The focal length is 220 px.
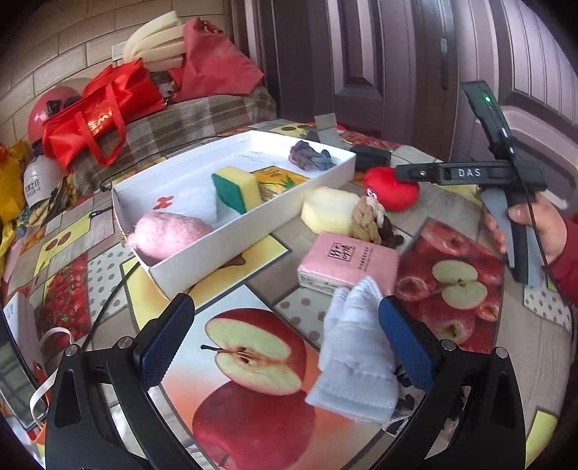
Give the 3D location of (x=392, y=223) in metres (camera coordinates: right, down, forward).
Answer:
(0.121, -0.015, 0.232)

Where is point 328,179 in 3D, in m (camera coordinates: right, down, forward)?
(0.051, -0.069, 0.257)

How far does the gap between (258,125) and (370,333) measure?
635 millimetres

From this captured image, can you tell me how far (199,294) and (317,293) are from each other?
97 mm

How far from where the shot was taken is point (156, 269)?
0.460ft

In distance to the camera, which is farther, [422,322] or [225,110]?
[225,110]

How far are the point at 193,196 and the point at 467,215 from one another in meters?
0.374

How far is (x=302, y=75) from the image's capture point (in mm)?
721

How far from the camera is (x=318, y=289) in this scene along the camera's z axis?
0.552 feet

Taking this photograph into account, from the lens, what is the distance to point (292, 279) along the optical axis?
182 millimetres

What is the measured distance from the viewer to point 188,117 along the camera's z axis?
1.869 ft

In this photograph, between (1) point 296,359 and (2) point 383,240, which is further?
(2) point 383,240

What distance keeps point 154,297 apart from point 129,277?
0.051 m

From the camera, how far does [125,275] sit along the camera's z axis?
187 millimetres

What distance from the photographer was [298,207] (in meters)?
0.236

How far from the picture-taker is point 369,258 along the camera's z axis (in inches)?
6.24

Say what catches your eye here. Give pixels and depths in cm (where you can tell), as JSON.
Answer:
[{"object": "rope knot", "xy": [368, 220]}, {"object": "pale yellow sponge", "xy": [328, 213], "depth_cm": 21.3}, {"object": "knotted grey cord", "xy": [310, 155]}, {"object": "yellow tissue pack", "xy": [278, 180], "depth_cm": 25.0}, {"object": "pink tissue pack", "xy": [346, 260], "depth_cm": 15.8}, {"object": "white glove", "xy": [354, 354], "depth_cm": 9.8}]

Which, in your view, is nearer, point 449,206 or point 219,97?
point 449,206
